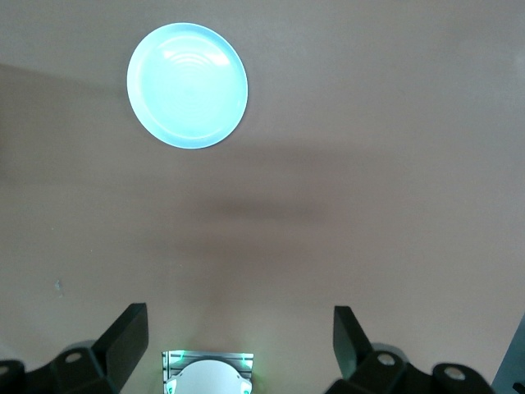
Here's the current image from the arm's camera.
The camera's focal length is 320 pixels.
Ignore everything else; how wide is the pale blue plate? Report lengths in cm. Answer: 18.6
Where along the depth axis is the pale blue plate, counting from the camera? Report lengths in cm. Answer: 49.8
